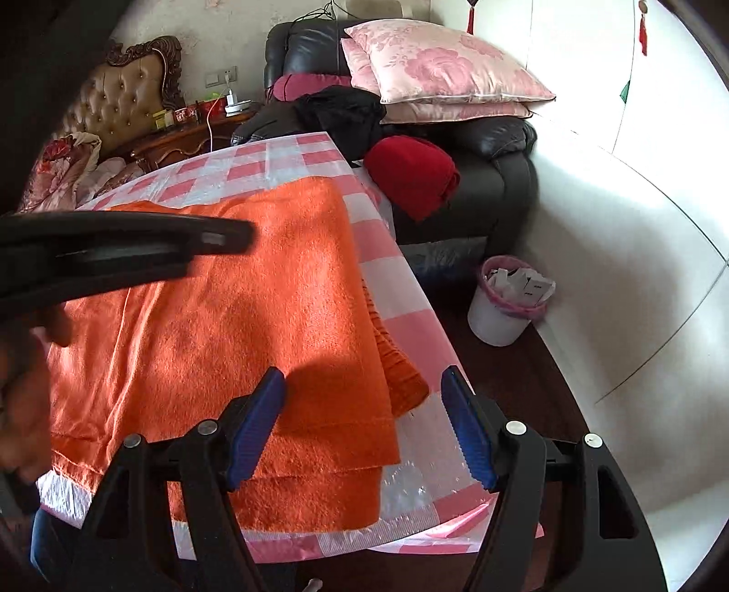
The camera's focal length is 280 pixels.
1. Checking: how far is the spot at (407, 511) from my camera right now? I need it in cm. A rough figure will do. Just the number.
11
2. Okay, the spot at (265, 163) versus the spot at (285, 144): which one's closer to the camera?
spot at (265, 163)
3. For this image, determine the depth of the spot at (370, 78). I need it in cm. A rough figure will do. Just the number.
65
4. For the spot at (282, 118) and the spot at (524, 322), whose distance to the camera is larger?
spot at (524, 322)
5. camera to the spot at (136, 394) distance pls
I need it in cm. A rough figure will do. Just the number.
11
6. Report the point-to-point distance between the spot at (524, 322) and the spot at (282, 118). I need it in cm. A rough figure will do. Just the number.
91
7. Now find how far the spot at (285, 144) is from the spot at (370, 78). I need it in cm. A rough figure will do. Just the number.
48
